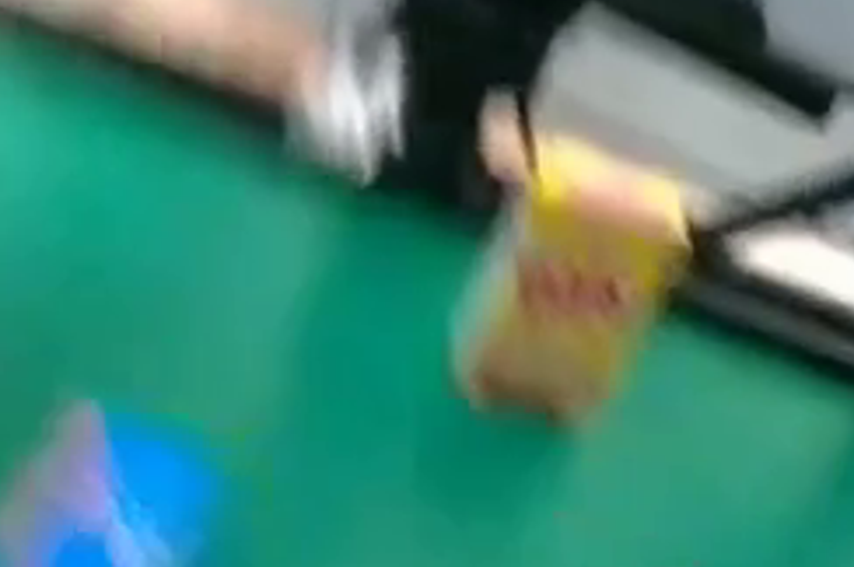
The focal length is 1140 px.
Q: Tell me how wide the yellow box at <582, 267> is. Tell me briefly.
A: 0.083 meters wide.
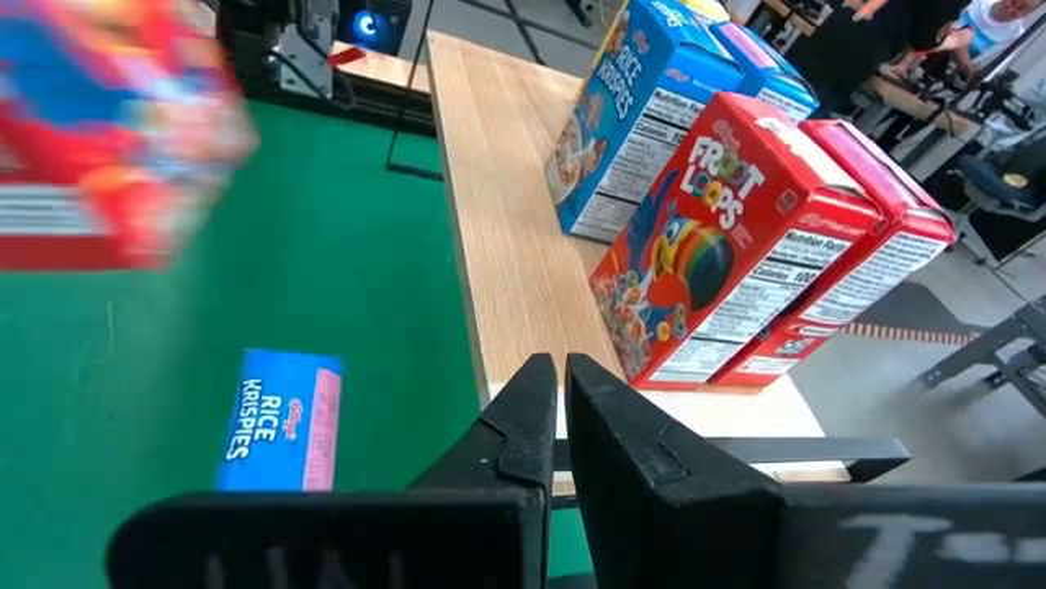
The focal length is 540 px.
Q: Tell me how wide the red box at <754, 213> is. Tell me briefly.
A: 0.079 meters wide.
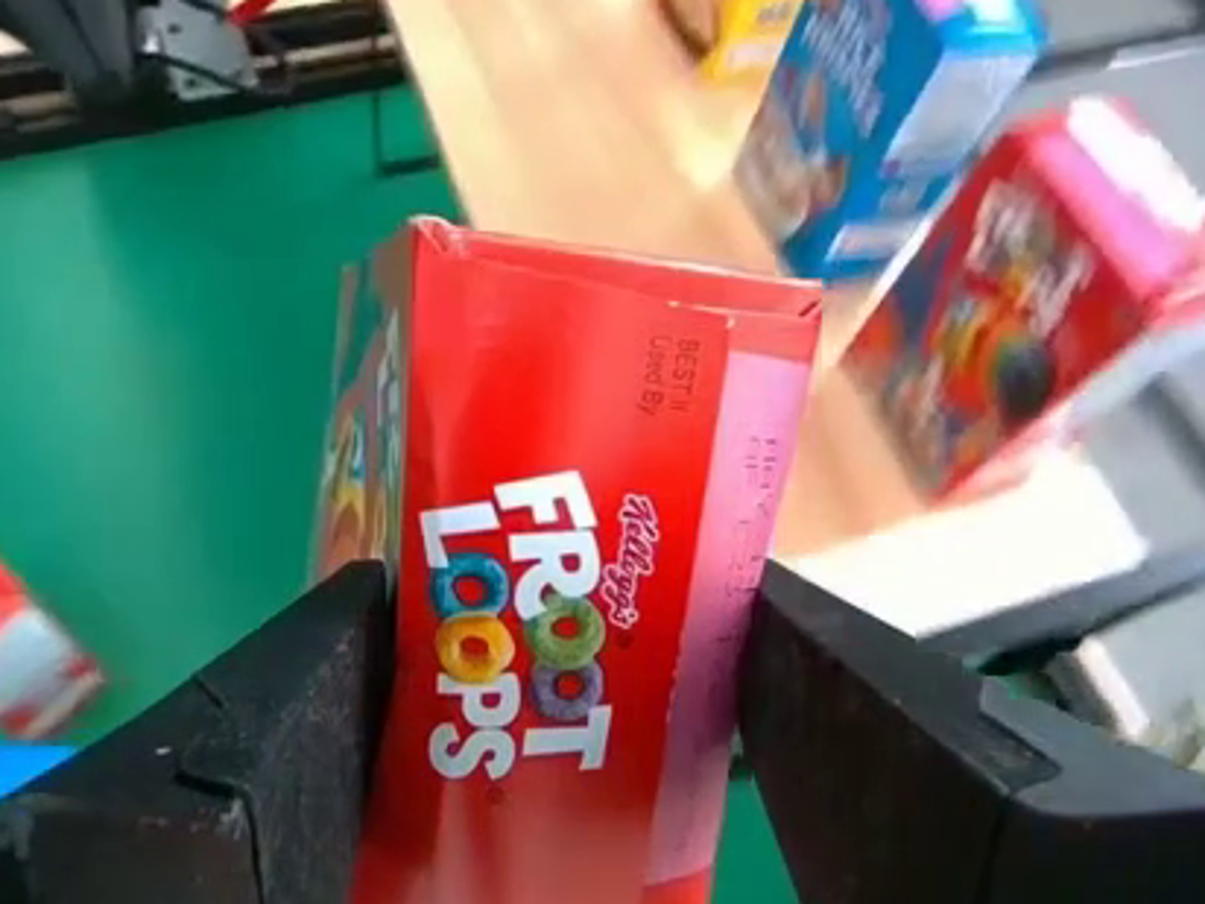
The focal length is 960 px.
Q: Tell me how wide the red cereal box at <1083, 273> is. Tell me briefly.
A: 0.079 meters wide.
